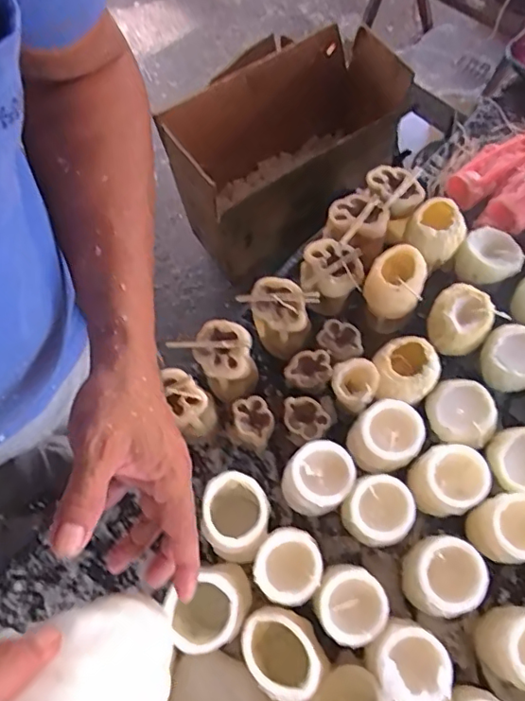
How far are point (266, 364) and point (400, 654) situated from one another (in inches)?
13.22

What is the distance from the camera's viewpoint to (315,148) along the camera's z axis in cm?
117.0

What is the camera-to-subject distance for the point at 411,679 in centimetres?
41.6

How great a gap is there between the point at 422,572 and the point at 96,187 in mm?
406

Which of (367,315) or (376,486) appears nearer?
(376,486)

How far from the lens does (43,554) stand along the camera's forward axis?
57.0 centimetres

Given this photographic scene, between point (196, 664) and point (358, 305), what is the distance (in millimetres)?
420

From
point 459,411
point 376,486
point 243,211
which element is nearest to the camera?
point 376,486

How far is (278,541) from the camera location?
0.466 m

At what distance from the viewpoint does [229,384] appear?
0.582m

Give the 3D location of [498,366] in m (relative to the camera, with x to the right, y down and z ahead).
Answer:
(0.258, 0.018, 0.549)

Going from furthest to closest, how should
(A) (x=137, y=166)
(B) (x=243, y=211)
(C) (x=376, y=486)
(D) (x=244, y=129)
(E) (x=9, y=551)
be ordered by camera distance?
(E) (x=9, y=551) → (D) (x=244, y=129) → (B) (x=243, y=211) → (C) (x=376, y=486) → (A) (x=137, y=166)

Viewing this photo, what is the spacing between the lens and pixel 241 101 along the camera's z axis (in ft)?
3.218

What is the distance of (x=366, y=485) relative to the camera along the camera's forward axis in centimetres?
48.0

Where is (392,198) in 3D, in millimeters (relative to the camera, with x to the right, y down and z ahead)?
(160, -187, 637)

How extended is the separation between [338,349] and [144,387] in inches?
11.04

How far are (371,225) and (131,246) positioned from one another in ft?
1.083

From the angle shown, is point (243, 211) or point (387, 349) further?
point (243, 211)

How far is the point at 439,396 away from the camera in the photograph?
1.787ft

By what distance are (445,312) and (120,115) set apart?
37.3 cm

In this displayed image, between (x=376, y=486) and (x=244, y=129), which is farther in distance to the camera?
(x=244, y=129)

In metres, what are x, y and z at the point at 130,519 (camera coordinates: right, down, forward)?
(-0.141, 0.183, 0.574)

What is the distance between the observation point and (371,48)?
967 millimetres
